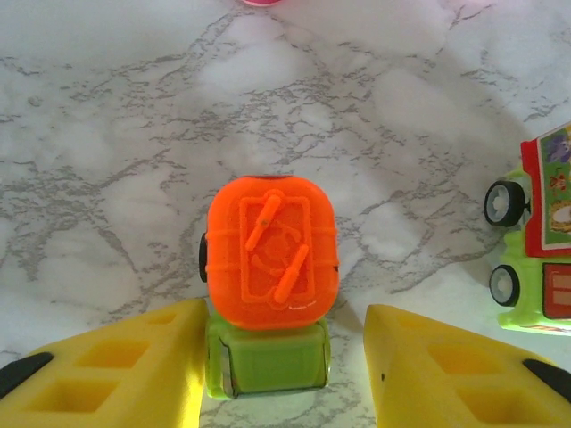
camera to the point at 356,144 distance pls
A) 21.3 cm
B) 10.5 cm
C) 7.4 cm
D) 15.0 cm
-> B
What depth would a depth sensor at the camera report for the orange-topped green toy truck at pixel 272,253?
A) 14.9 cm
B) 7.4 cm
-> B
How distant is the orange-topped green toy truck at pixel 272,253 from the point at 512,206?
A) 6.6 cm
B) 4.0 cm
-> A
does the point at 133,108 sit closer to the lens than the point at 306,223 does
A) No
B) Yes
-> A
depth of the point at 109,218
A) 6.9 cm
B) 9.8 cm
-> B
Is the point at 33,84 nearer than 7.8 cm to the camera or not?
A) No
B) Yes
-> A
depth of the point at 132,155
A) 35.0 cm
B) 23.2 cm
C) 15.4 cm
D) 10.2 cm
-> D
